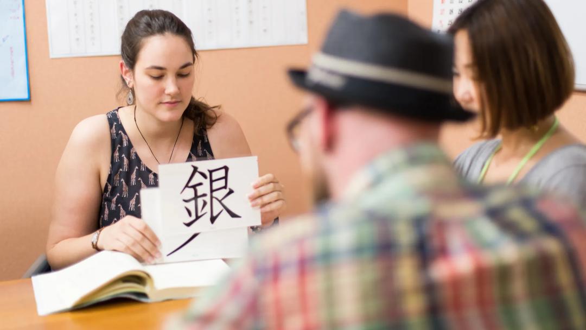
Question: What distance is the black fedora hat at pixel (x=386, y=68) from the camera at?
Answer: roughly 1.31 m

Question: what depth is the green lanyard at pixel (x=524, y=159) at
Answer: roughly 1.99 m

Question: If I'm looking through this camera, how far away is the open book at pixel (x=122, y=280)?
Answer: roughly 1.97 m

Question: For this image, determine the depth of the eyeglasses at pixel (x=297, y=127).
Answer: roughly 1.48 m

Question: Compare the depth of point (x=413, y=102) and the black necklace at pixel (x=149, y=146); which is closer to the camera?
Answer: point (x=413, y=102)

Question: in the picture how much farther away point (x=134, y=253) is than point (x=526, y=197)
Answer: roughly 0.78 m

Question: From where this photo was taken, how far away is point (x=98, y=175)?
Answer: roughly 2.50 m

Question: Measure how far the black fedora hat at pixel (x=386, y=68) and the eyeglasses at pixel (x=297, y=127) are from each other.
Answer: roughly 0.21 m

